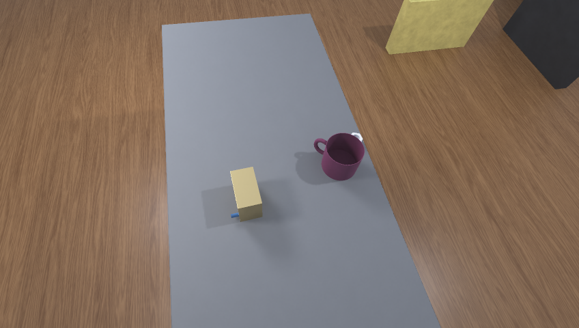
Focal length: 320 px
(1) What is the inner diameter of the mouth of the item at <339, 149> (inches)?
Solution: 3.6
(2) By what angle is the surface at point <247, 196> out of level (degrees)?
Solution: 0
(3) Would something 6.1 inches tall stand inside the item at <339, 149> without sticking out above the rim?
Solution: no
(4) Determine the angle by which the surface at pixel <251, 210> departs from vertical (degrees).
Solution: 0
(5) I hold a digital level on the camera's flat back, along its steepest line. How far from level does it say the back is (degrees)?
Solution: 31
